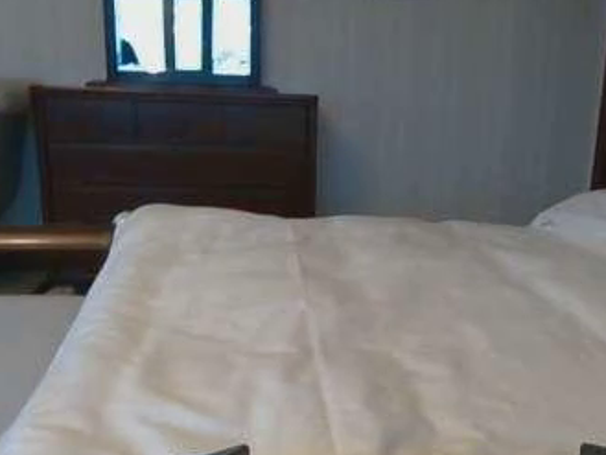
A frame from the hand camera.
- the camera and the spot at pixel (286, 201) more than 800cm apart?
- no
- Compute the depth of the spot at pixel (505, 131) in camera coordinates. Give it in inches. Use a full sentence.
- From the viewpoint of this photo, the spot at pixel (505, 131) is 147.6in away.
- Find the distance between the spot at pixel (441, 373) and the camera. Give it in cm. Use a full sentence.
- The spot at pixel (441, 373) sits 77.7cm from the camera.
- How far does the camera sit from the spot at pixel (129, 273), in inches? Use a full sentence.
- The spot at pixel (129, 273) sits 47.9in from the camera.
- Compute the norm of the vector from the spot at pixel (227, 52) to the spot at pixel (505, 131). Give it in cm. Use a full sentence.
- The 3D distance between the spot at pixel (227, 52) and the spot at pixel (505, 131) comes to 144.7cm.
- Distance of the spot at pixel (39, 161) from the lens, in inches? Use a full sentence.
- Along the camera's viewing axis, the spot at pixel (39, 161) is 121.8in out.
